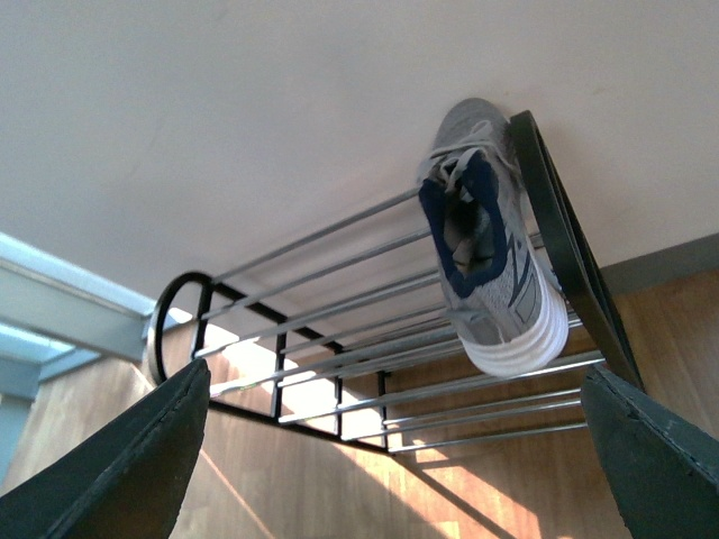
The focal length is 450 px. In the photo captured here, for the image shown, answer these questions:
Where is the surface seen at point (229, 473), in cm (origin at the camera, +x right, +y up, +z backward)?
(-33.5, -51.1, -114.5)

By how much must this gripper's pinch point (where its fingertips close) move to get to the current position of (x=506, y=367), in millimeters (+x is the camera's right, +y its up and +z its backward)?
(96, -44, -217)

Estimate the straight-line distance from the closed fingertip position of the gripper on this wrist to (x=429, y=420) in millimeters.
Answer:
836

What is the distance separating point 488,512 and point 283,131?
27.63 inches

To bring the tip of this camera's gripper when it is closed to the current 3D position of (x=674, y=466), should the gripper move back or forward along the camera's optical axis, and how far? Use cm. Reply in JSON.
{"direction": "back", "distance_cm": 2.7}

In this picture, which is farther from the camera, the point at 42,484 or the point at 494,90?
the point at 494,90

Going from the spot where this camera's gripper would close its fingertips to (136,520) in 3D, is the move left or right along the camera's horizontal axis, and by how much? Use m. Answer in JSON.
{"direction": "left", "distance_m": 0.045}

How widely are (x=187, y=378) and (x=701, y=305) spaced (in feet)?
2.727

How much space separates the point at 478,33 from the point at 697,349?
0.602 metres

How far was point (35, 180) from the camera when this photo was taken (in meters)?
0.512

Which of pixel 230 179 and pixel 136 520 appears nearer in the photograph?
pixel 136 520

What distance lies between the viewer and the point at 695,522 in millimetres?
71

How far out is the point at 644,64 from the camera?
1.297ft

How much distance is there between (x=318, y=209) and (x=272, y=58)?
191 mm

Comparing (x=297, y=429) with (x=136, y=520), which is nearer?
(x=136, y=520)

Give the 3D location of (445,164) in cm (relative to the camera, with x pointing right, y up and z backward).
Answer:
(6.4, 8.3, -33.5)

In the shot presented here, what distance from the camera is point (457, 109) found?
0.414 meters

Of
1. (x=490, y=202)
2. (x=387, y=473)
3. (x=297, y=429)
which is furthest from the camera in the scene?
(x=387, y=473)

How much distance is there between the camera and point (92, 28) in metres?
0.367

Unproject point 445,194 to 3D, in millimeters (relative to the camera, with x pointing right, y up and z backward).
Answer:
(63, 59, -331)

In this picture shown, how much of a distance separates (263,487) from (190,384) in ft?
3.631

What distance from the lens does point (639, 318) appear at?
73.6 centimetres

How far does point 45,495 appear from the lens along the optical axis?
0.061 metres

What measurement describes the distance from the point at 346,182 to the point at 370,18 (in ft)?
0.595

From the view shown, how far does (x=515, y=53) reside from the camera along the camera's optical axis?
0.384m

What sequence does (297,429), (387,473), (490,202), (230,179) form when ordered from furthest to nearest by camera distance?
(387,473) → (297,429) → (230,179) → (490,202)

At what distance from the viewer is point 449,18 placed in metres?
0.360
